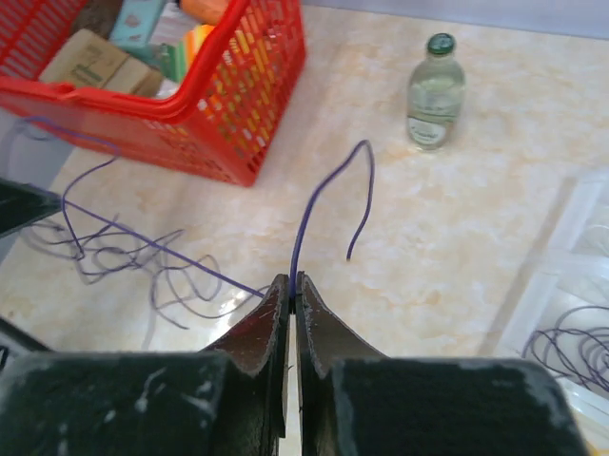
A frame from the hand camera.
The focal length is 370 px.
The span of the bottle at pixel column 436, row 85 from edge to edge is 0.061 meters.
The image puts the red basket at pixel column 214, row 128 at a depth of 0.406 meters.
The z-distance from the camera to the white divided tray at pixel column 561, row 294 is 0.411 meters.
